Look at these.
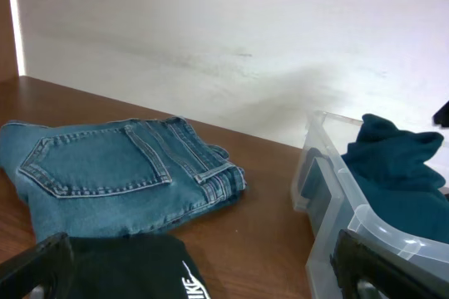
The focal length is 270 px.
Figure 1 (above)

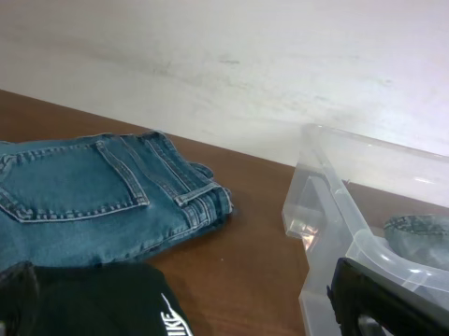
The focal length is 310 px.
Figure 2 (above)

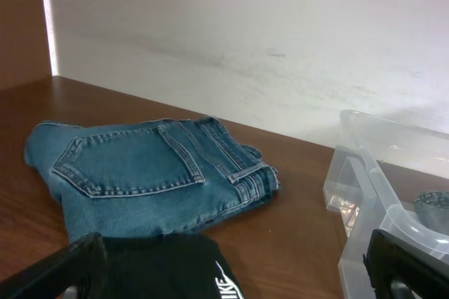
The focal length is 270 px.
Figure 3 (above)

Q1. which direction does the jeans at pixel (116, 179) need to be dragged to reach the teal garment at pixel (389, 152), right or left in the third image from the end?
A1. Right.

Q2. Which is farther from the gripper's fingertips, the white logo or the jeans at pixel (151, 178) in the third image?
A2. The jeans.

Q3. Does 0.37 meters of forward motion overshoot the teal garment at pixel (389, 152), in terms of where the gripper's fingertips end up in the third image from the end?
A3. Yes.

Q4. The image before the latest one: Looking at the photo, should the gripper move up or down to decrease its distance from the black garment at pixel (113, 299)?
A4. Down.

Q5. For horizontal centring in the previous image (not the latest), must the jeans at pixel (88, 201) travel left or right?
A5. Right.

